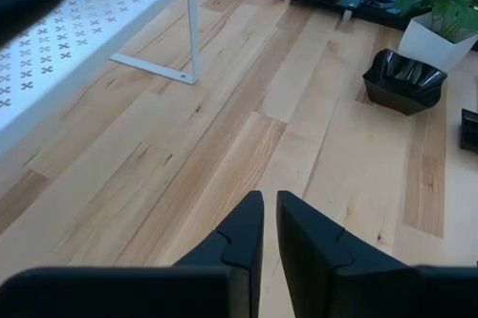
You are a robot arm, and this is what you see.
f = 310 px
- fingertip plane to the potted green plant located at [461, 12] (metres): 0.293
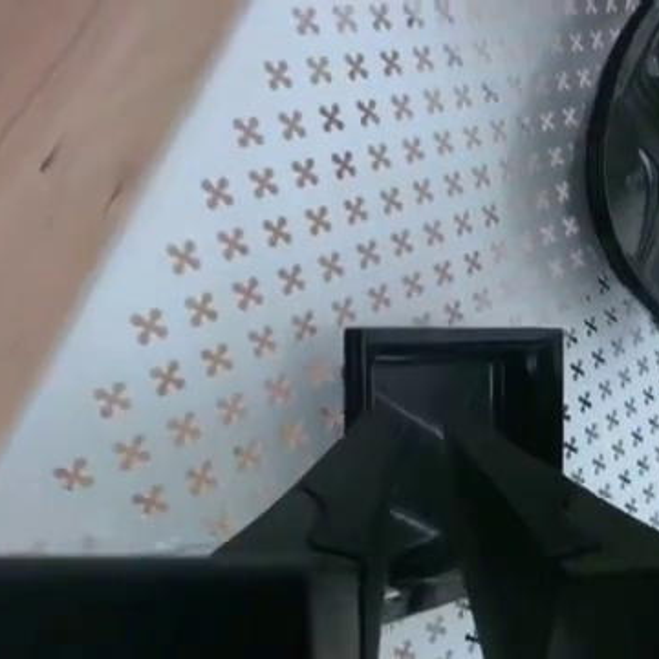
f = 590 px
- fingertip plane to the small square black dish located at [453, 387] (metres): 0.021
